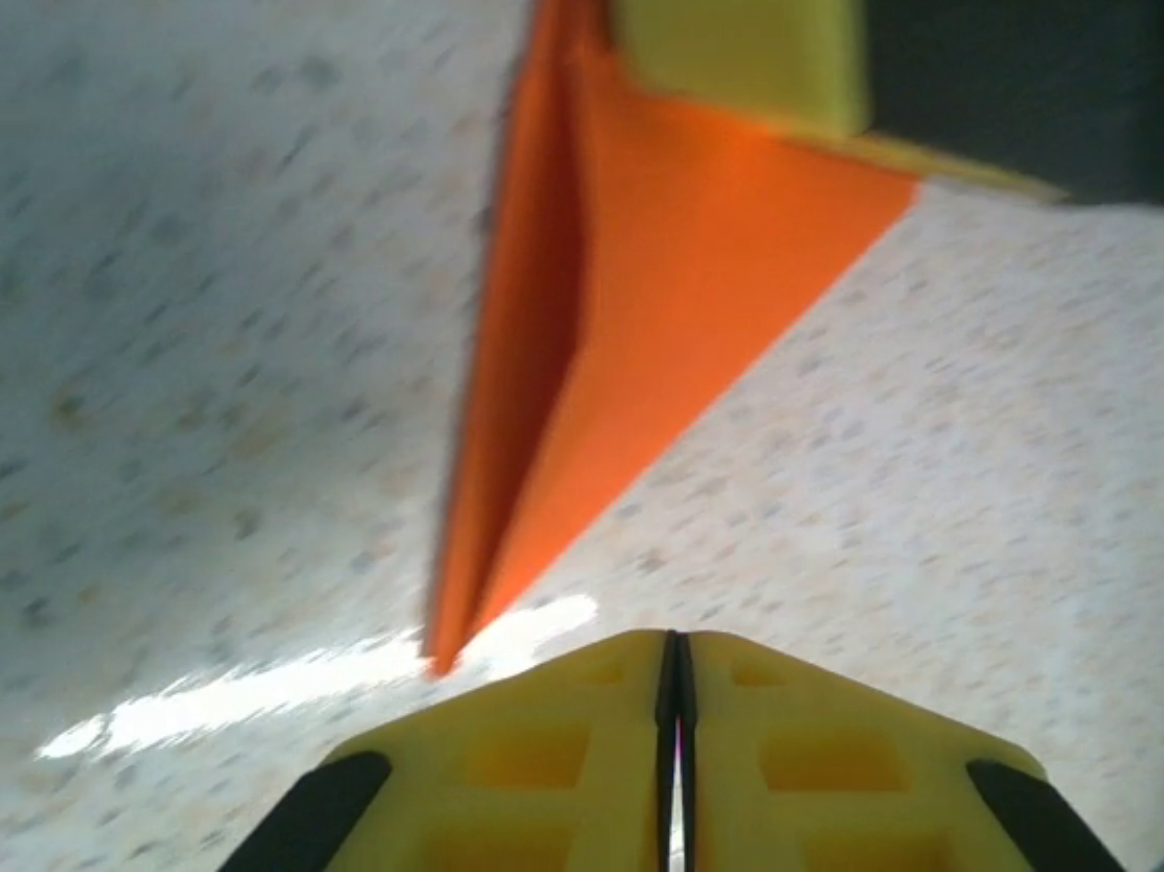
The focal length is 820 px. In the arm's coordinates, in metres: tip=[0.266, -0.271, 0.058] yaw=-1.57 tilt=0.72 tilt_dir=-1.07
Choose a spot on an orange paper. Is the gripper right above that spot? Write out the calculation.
Orange paper: pixel (670, 234)
Spot straight below the gripper: (502, 549)
Offset right in the picture ≈ 0.030 m
Offset up in the picture ≈ 0.050 m
Picture right, in the arm's axes = (cos(yaw), sin(yaw)) = (cos(-1.57), sin(-1.57)) = (0.001, -1.000)
Picture up, in the arm's axes = (-sin(yaw), cos(yaw)) = (1.000, 0.001)
Move = offset right · picture right + offset up · picture up = 0.030 · (0.001, -1.000) + 0.050 · (1.000, 0.001) = (0.050, -0.030) m
Target = tip + move = (0.266, -0.271) + (0.050, -0.030) = (0.316, -0.301) m
Length of the move = √(0.050² + (-0.030)²) = 0.058 m
Lined up (within 0.02 m)? 0.058 ≥ 0.02, so no
